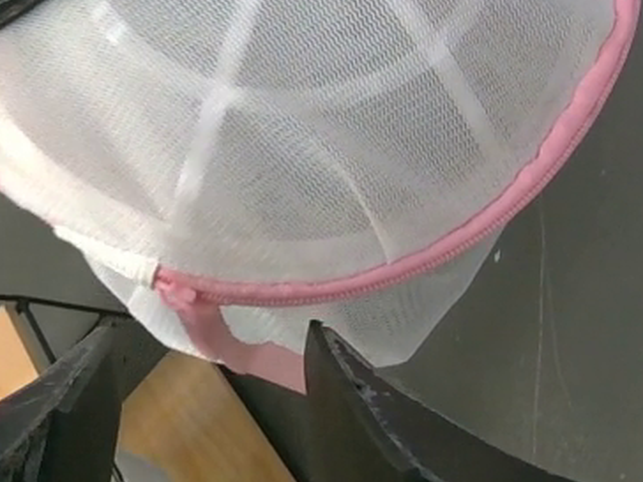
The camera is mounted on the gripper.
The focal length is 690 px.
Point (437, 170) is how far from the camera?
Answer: 15.3 cm
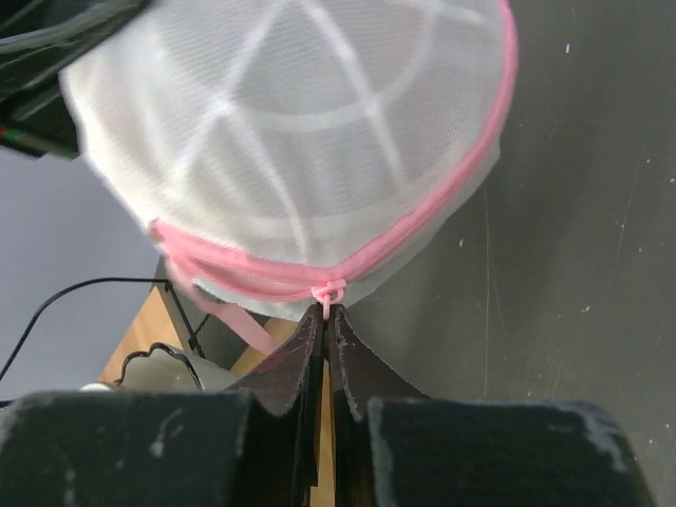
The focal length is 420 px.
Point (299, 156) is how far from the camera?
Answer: 12.0 cm
